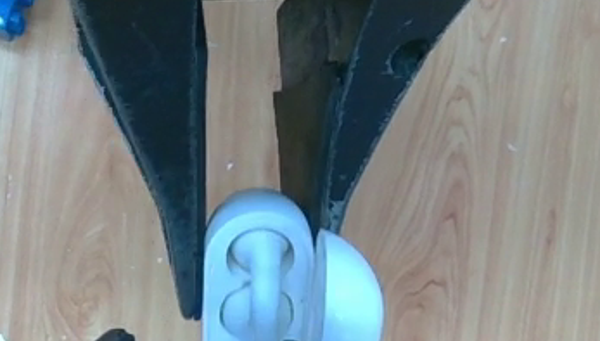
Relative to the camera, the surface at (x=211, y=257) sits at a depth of 158 mm.
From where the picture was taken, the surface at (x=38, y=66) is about 396 mm away.
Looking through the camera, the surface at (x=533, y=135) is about 476 mm away.
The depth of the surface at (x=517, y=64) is 475 mm.
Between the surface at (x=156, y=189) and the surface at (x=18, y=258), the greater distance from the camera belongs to the surface at (x=18, y=258).
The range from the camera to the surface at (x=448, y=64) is 462 mm.
